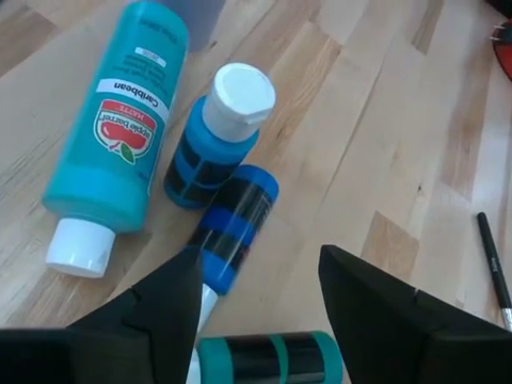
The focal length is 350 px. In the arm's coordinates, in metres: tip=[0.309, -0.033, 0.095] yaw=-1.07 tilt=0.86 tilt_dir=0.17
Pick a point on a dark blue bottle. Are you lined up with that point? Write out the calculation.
Dark blue bottle: at (237, 226)
Going straight down, the gripper lands at: (191, 305)
Offset right in the image ~ 0.016 m
Offset up in the image ~ 0.038 m
Image right, in the arm's axes = (cos(yaw), sin(yaw)) = (cos(-1.07), sin(-1.07)) = (0.480, -0.877)
Image up, in the arm's axes = (-sin(yaw), cos(yaw)) = (0.877, 0.480)
Move = offset right * image right + offset up * image up = 0.016 * (0.480, -0.877) + 0.038 * (0.877, 0.480) = (0.041, 0.004) m
New position = tip + move = (0.309, -0.033) + (0.041, 0.004) = (0.350, -0.029) m
Length of the move = sqrt(0.041**2 + 0.004**2) = 0.041 m
Lined up (within 0.02 m)? 0.041 >= 0.02, so no
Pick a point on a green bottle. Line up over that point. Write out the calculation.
Green bottle: at (266, 357)
Going straight down, the gripper lands at: (191, 305)
Offset right in the image ~ 0.033 m
Offset up in the image ~ -0.028 m
Image right, in the arm's axes = (cos(yaw), sin(yaw)) = (cos(-1.07), sin(-1.07)) = (0.480, -0.877)
Image up, in the arm's axes = (-sin(yaw), cos(yaw)) = (0.877, 0.480)
Move = offset right * image right + offset up * image up = 0.033 * (0.480, -0.877) + (-0.028) * (0.877, 0.480) = (-0.009, -0.042) m
New position = tip + move = (0.309, -0.033) + (-0.009, -0.042) = (0.300, -0.075) m
Length of the move = sqrt((-0.009)**2 + (-0.042)**2) = 0.043 m
Lined up to begin with (within 0.02 m)? 0.043 >= 0.02, so no
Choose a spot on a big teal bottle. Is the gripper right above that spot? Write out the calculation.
Big teal bottle: at (116, 127)
Going straight down, the gripper lands at: (191, 305)
Offset right in the image ~ -0.054 m
Offset up in the image ~ 0.075 m
Image right, in the arm's axes = (cos(yaw), sin(yaw)) = (cos(-1.07), sin(-1.07)) = (0.480, -0.877)
Image up, in the arm's axes = (-sin(yaw), cos(yaw)) = (0.877, 0.480)
Move = offset right * image right + offset up * image up = -0.054 * (0.480, -0.877) + 0.075 * (0.877, 0.480) = (0.040, 0.083) m
New position = tip + move = (0.309, -0.033) + (0.040, 0.083) = (0.349, 0.050) m
Length of the move = sqrt(0.040**2 + 0.083**2) = 0.092 m
Lined up (within 0.02 m)? 0.092 >= 0.02, so no
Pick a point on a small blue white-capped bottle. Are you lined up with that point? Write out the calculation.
Small blue white-capped bottle: at (217, 134)
Going straight down, the gripper lands at: (191, 305)
Offset right in the image ~ -0.010 m (measured parallel to the ground, though from here the point appears right of the landing spot)
Offset up in the image ~ 0.060 m
Image right, in the arm's axes = (cos(yaw), sin(yaw)) = (cos(-1.07), sin(-1.07)) = (0.480, -0.877)
Image up, in the arm's axes = (-sin(yaw), cos(yaw)) = (0.877, 0.480)
Move = offset right * image right + offset up * image up = -0.010 * (0.480, -0.877) + 0.060 * (0.877, 0.480) = (0.048, 0.038) m
New position = tip + move = (0.309, -0.033) + (0.048, 0.038) = (0.357, 0.005) m
Length of the move = sqrt(0.048**2 + 0.038**2) = 0.061 m
Lined up (within 0.02 m)? 0.061 >= 0.02, so no
